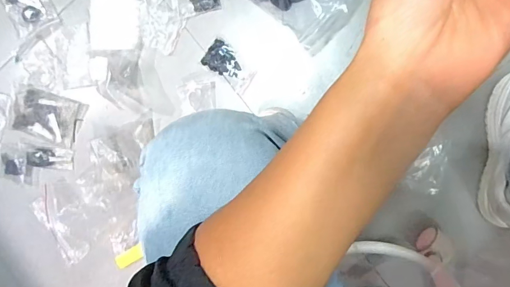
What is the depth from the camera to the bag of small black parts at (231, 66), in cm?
67.7
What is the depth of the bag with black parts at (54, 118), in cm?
72.0
